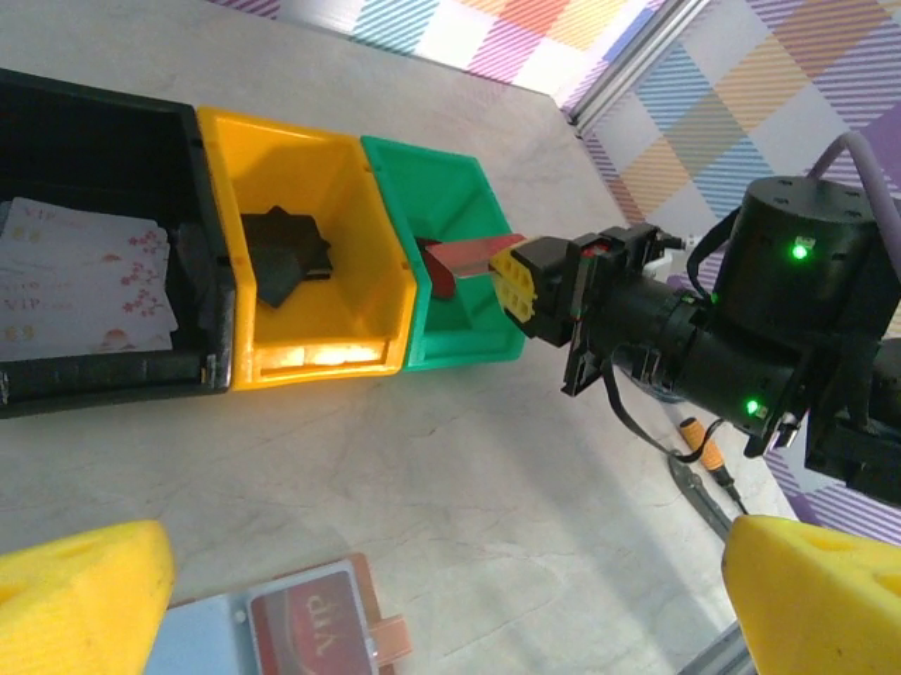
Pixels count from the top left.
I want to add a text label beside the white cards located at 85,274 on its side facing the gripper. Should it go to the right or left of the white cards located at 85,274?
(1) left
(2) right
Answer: 2
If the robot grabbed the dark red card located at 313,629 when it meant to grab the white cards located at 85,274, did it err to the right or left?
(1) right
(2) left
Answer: 1
